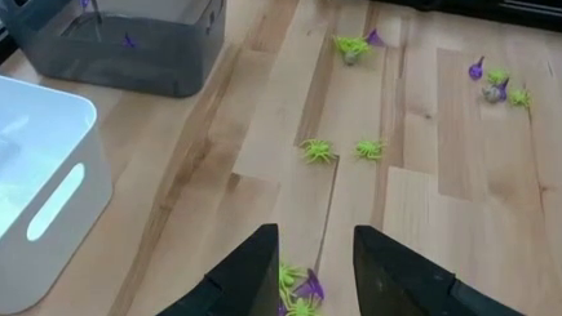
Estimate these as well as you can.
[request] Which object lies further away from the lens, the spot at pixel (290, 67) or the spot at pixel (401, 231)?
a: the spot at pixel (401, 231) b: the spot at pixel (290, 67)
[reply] b
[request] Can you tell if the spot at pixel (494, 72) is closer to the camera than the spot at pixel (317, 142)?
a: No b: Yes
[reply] a
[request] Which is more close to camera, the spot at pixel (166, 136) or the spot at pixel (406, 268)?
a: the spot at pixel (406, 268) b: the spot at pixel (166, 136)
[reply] a
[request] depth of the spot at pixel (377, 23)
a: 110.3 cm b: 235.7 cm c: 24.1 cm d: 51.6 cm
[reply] d
